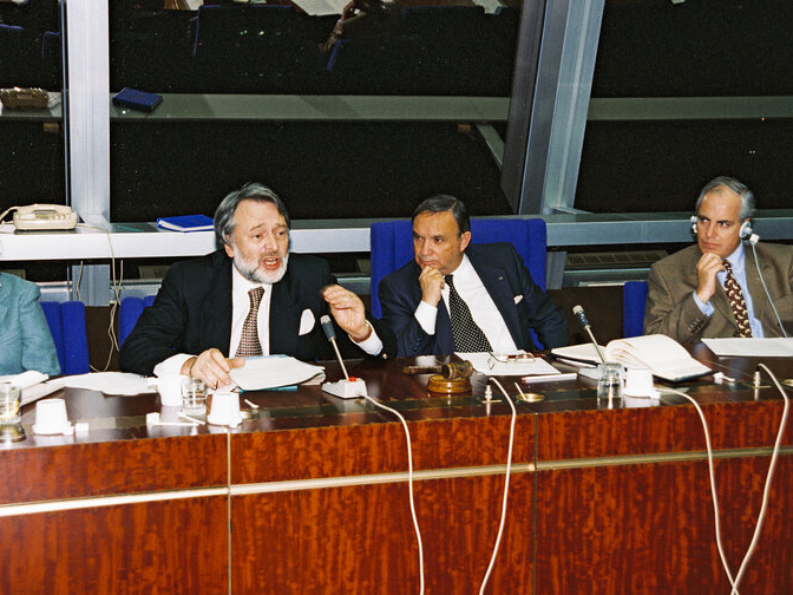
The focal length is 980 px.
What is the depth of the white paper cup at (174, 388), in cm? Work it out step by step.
Opposite edges: (172, 374), (172, 407)
Actual size across the view ≈ 7.2 cm
Apparent size = 407 - 374 = 33 px
Distance from the camera = focal length × actual size / apparent size = 980 × 7.2 / 33 = 213.8 cm
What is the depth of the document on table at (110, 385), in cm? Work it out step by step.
Opposite edges: (51, 381), (156, 381)
Actual size across the view ≈ 25.1 cm
Apparent size = 156 - 51 = 105 px
Distance from the camera = focal length × actual size / apparent size = 980 × 25.1 / 105 = 234.3 cm
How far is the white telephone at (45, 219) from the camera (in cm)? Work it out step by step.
Opposite edges: (12, 218), (78, 217)
Actual size across the view ≈ 24.7 cm
Apparent size = √((78 - 12)² + (218 - 217)²) = 66 px
Distance from the camera = focal length × actual size / apparent size = 980 × 24.7 / 66 = 366.8 cm
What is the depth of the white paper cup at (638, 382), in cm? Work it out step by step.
Opposite edges: (624, 392), (657, 392)
Actual size across the view ≈ 7.6 cm
Apparent size = 657 - 624 = 33 px
Distance from the camera = focal length × actual size / apparent size = 980 × 7.6 / 33 = 225.7 cm
